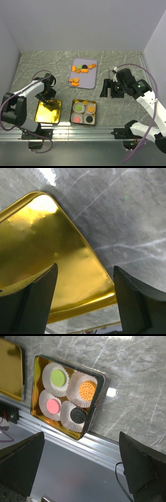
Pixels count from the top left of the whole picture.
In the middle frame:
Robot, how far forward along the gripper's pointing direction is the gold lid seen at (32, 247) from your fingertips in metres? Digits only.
0.023
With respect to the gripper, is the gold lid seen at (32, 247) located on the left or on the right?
left
